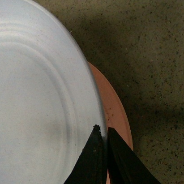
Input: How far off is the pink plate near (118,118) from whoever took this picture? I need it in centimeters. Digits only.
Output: 16.5
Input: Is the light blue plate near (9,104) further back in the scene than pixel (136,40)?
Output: no
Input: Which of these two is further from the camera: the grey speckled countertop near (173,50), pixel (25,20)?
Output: grey speckled countertop near (173,50)
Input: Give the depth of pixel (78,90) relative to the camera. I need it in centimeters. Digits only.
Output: 11.7
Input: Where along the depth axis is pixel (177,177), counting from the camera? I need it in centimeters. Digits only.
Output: 15.8
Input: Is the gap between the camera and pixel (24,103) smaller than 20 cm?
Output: yes
